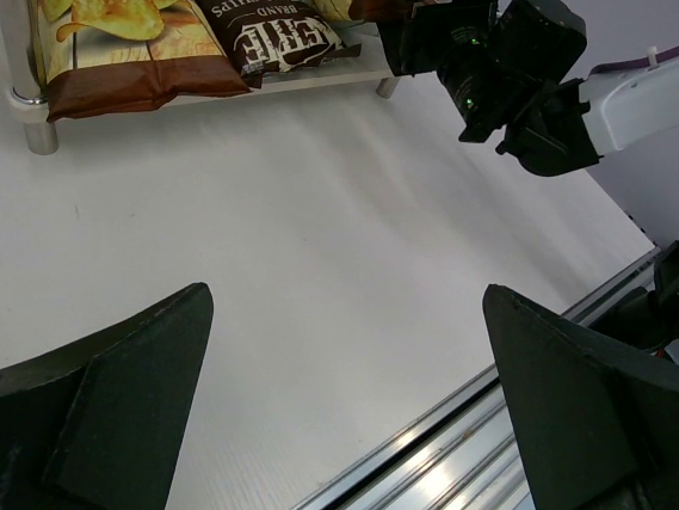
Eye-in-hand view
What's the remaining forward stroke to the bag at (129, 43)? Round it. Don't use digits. thirty-one centimetres
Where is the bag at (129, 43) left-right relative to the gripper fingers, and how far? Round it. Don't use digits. twenty centimetres left
